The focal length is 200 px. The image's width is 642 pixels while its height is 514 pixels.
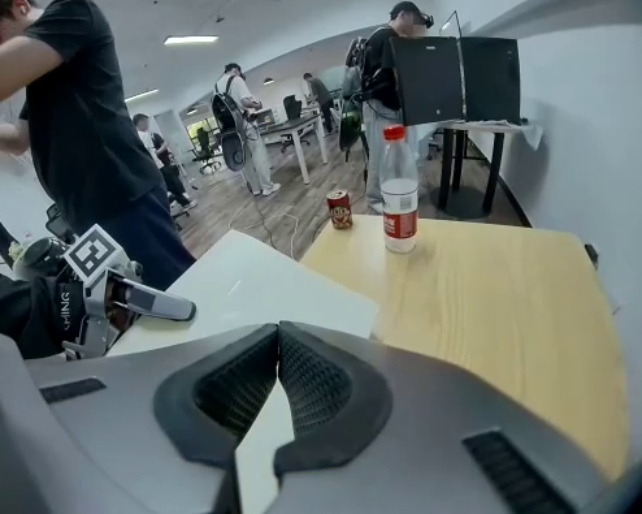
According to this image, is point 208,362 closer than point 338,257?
Yes

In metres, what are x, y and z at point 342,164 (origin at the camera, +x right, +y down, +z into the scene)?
(0.341, -1.300, 2.637)

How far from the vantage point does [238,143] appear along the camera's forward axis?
5.741 ft

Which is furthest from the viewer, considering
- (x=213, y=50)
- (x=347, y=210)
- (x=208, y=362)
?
(x=213, y=50)

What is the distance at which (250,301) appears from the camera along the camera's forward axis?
223mm

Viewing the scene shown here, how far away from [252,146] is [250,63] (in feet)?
11.583

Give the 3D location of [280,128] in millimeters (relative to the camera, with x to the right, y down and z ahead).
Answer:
(-442, -1523, 1986)

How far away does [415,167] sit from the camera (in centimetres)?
28.6

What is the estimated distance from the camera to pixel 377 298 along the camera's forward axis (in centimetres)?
33.2

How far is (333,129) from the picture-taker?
13.336ft

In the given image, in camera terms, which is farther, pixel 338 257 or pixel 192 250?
pixel 192 250

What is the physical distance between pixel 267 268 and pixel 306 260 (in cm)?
18.9

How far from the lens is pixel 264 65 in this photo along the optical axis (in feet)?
10.349

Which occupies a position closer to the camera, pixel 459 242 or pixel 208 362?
pixel 208 362

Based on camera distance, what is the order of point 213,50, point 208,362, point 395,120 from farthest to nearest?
point 213,50, point 395,120, point 208,362

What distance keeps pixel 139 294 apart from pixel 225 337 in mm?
177

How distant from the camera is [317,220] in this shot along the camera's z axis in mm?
1756

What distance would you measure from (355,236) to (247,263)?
275 millimetres

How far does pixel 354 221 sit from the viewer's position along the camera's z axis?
490mm

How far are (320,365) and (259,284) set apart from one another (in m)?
0.170

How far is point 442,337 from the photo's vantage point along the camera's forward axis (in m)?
0.261

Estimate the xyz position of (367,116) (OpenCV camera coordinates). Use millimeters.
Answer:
(367, -969, 1189)

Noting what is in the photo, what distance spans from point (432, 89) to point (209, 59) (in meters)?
5.427
